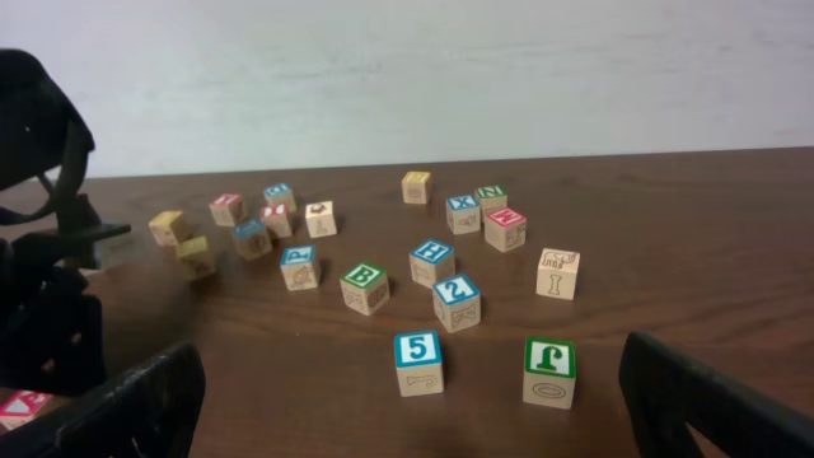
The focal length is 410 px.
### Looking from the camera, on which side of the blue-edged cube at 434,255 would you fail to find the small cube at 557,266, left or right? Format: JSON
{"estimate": "left"}

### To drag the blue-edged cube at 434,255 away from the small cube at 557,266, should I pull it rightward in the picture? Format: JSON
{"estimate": "no"}

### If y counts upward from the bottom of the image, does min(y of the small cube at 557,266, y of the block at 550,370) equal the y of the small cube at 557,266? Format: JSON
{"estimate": "no"}

